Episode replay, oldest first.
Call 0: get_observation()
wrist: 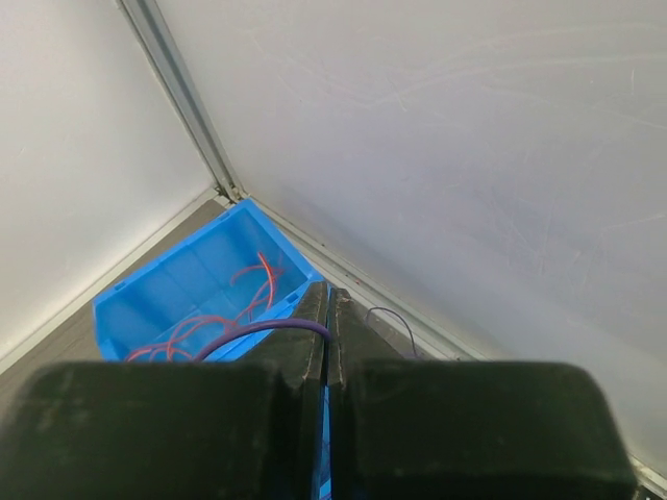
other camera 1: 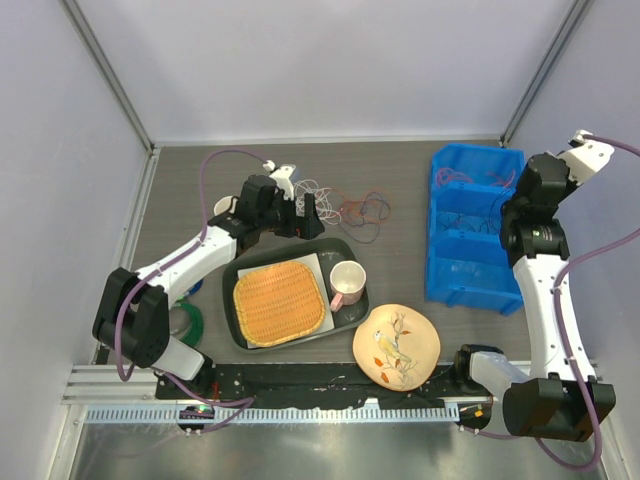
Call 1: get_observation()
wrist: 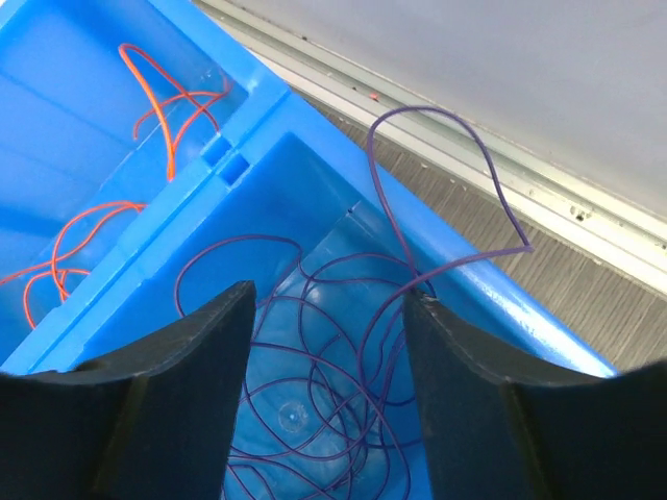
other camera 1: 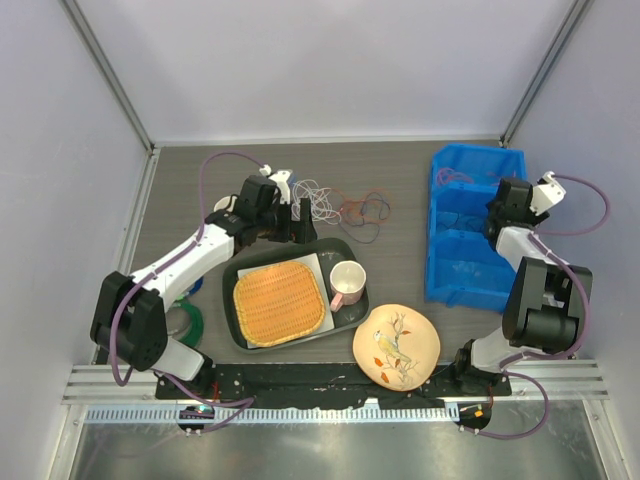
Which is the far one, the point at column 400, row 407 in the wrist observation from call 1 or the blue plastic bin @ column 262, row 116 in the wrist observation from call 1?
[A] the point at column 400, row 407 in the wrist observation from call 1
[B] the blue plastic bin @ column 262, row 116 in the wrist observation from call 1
A

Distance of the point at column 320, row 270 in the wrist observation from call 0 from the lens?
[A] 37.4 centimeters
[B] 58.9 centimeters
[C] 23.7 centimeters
B

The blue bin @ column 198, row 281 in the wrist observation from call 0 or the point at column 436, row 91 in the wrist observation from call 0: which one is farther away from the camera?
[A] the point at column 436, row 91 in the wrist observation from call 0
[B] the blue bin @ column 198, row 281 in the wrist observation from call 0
B

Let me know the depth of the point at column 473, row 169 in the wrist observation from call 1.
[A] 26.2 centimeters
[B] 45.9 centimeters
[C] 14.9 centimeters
A

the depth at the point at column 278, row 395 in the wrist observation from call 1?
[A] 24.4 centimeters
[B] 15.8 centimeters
A

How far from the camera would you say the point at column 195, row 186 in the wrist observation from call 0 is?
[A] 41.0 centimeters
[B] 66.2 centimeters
B

